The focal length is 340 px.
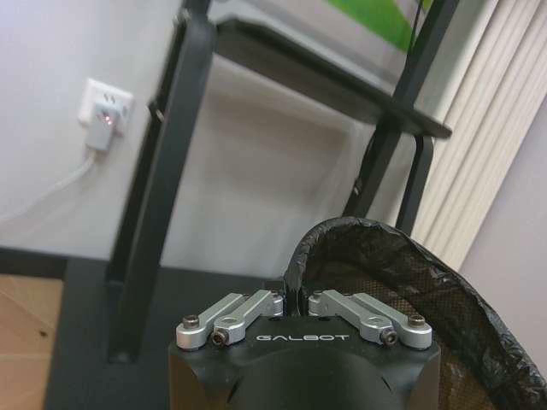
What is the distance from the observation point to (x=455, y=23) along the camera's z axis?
32.76 inches

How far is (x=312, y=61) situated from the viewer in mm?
485

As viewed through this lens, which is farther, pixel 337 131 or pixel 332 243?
pixel 337 131

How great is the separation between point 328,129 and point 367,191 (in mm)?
192

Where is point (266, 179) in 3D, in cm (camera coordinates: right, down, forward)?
(-2.5, -7.3, 85.9)

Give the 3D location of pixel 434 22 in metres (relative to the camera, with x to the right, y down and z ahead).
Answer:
(0.359, -0.422, 0.757)

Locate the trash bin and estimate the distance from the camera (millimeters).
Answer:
(426, 289), 289 millimeters

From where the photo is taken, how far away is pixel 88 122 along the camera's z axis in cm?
65.5

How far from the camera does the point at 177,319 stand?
61.9cm

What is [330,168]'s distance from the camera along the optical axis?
92.4 centimetres

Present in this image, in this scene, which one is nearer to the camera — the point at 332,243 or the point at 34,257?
the point at 332,243

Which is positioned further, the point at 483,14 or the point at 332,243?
the point at 483,14

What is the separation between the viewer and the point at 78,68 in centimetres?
62.4

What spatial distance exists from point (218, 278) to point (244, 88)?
45.3 centimetres

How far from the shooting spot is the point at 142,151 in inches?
23.27

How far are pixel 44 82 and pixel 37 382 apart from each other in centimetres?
51.0

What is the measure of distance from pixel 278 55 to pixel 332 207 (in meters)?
0.559

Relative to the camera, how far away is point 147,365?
49.3 cm
